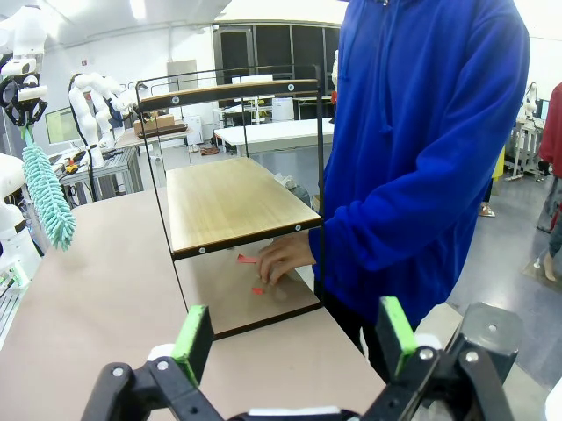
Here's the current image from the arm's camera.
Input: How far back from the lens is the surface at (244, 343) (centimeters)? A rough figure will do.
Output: Depth: 44 centimeters.
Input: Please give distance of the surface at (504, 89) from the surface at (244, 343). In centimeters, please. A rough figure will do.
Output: Around 49 centimeters, point to point.
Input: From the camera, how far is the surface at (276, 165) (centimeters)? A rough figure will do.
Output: It's roughly 249 centimeters from the lens.
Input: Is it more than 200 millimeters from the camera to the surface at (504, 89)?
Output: Yes.
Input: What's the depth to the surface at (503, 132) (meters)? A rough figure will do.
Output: Approximately 0.31 meters.
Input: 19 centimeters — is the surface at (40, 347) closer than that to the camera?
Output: No.
